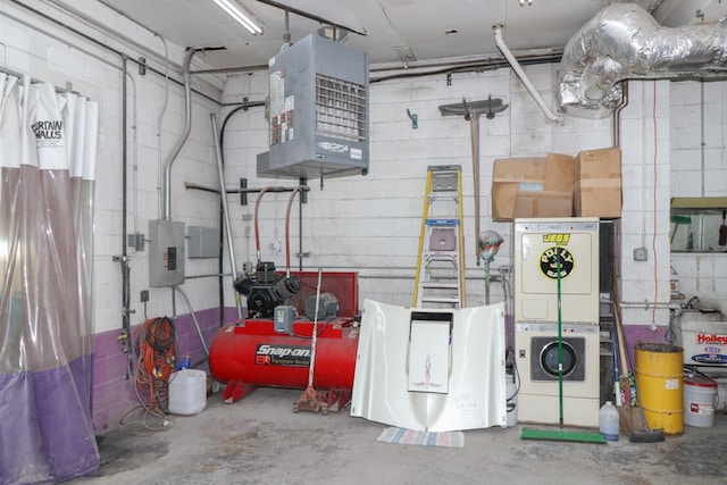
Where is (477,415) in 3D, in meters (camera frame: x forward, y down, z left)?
(3.95, 1.35, -0.89)

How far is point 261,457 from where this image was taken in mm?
3504

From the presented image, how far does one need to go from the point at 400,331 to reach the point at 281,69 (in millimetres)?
2299

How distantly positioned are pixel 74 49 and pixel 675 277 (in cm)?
556

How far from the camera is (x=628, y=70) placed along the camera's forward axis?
372 centimetres

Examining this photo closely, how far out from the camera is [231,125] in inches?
229

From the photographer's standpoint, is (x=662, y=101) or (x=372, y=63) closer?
(x=662, y=101)

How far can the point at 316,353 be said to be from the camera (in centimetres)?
443

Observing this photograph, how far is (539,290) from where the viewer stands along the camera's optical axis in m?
4.20

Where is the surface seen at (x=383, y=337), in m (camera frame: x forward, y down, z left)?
(4.30, 0.81, -0.17)

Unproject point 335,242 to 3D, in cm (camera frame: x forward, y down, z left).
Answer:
(552, 0, 30)

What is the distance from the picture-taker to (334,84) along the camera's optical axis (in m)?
3.66

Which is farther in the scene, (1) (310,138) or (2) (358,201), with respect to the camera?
(2) (358,201)

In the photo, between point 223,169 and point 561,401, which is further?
point 223,169

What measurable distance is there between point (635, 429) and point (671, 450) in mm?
267

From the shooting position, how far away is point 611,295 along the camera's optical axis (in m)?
4.32

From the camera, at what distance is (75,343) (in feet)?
11.1

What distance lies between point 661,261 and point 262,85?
4.43m

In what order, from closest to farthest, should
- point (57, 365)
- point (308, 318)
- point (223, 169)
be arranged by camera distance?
point (57, 365) < point (308, 318) < point (223, 169)

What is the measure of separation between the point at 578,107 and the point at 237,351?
3.76m

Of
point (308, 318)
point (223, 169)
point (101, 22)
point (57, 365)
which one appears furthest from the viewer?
point (223, 169)

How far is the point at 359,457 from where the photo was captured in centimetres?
350

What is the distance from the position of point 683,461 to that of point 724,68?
9.00ft
